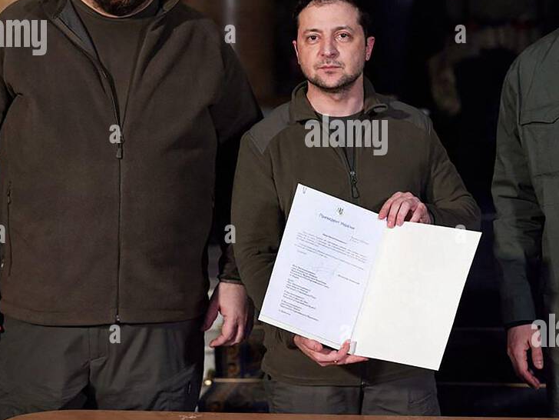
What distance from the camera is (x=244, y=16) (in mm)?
9584

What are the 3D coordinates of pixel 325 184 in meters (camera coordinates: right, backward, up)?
(0.13, -3.11, 0.07)

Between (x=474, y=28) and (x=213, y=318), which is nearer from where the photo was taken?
(x=213, y=318)

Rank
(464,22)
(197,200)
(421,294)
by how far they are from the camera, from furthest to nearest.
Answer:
(464,22) → (197,200) → (421,294)

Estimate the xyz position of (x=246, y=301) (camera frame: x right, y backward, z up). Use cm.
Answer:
(-10, -345, -29)

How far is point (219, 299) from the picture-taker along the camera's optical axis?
344cm

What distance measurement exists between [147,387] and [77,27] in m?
1.09

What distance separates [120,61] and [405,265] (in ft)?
3.61

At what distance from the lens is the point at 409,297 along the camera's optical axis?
2813 millimetres

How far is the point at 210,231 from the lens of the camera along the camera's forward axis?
3.49 meters

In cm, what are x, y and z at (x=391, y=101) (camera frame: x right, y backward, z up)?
(34, -328, 33)

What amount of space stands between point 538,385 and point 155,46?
61.0 inches

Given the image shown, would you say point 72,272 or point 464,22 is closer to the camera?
point 72,272

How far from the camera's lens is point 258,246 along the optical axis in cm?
315

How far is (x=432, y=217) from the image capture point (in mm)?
3049

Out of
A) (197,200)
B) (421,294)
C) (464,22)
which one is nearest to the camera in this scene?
(421,294)

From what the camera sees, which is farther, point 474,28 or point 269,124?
point 474,28

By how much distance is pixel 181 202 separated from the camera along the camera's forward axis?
332 cm

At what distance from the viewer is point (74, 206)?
326 cm

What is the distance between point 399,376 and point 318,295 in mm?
445

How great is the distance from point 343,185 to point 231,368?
2.43 meters

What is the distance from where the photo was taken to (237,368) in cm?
534

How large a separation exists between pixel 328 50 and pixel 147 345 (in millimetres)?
1029
